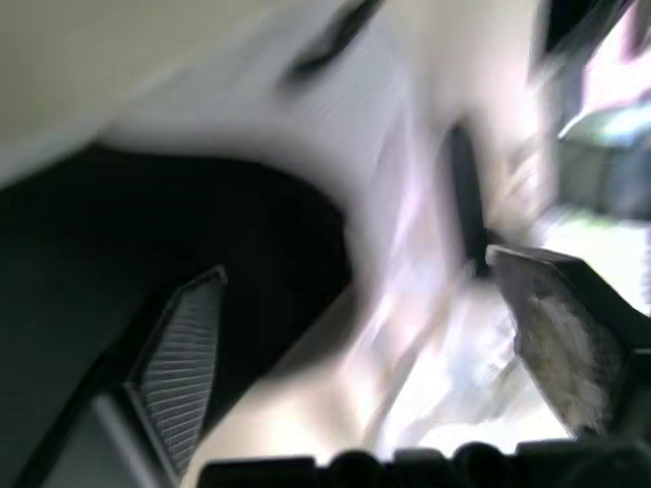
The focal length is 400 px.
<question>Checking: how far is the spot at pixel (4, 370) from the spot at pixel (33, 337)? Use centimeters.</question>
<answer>1.1 centimetres</answer>
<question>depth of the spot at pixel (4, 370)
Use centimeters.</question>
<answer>10.4 centimetres</answer>
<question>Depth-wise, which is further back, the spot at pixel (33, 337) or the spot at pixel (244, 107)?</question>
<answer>the spot at pixel (244, 107)</answer>
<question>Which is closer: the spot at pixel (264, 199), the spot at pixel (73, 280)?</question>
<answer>the spot at pixel (73, 280)</answer>
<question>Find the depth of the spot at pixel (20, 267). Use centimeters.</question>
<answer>10.1 centimetres</answer>
